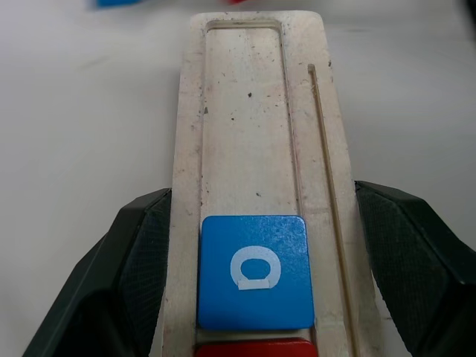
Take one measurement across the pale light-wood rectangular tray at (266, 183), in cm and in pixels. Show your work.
Physical size ≈ 6.2 cm
Opposite edges: (172, 183), (353, 183)
Size in the image = 353 − 172 = 181 px
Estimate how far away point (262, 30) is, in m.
0.130
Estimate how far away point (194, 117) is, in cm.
11.4
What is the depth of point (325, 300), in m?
0.085
